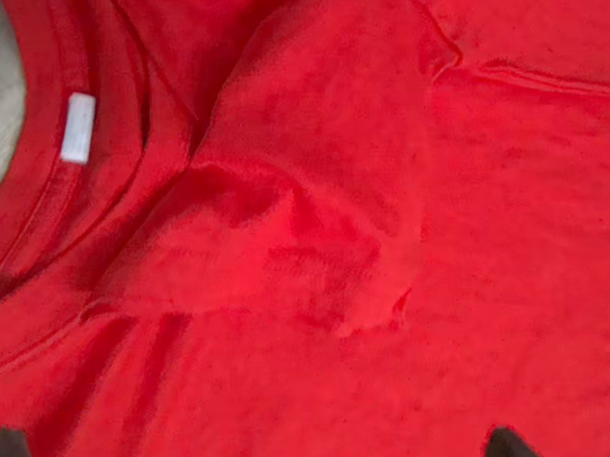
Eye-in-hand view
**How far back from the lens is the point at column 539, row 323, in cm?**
30.0 cm

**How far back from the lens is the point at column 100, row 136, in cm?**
22.4 cm

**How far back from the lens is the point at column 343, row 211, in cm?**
23.5 cm

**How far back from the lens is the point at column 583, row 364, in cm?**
30.8 cm

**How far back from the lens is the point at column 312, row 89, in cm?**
23.3 cm

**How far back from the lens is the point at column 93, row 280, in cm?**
21.9 cm

